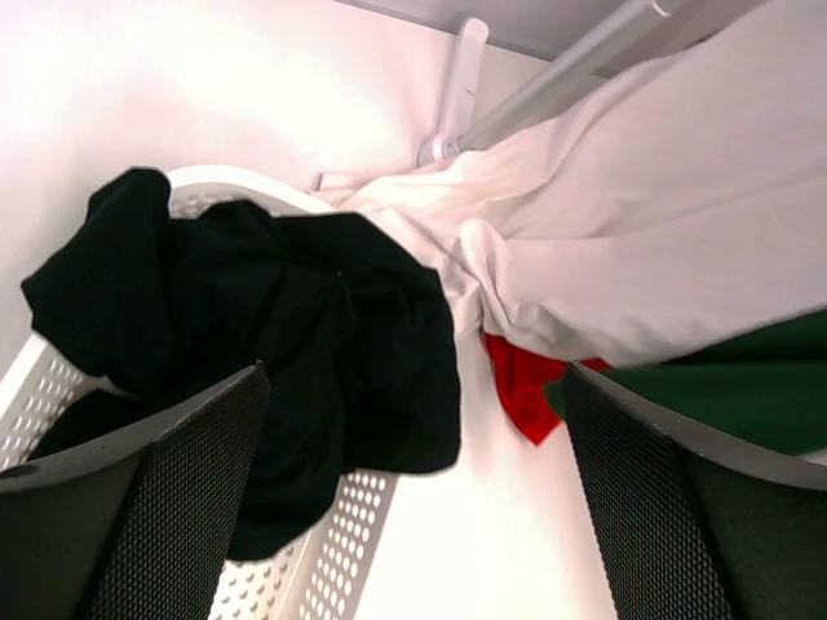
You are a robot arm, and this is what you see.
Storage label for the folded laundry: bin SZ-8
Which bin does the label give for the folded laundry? Bin SZ-8
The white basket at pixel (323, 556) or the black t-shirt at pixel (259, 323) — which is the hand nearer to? The answer is the black t-shirt.
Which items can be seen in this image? Cloth items, a perforated basket, gripper jaws, pale bars
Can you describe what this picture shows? A gripper's two dark jaws reach over a pale surface with a black cloth in a white perforated basket and white, red and green fabric beside it.
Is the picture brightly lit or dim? It is brightly lit, with the pale surface looking washed out in places.
